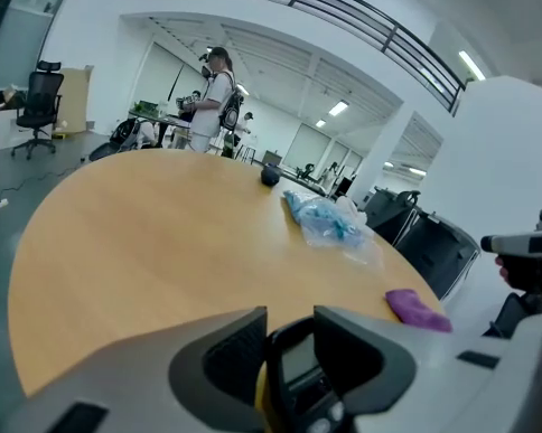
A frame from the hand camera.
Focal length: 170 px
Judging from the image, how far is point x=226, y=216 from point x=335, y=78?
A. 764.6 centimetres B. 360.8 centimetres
B
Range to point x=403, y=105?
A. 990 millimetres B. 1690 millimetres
B
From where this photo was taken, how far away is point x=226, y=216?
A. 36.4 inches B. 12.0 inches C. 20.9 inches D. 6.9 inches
B
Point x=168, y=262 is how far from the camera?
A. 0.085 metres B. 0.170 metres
B
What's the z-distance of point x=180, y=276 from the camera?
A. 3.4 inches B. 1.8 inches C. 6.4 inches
C
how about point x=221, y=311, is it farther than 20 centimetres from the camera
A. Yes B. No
B
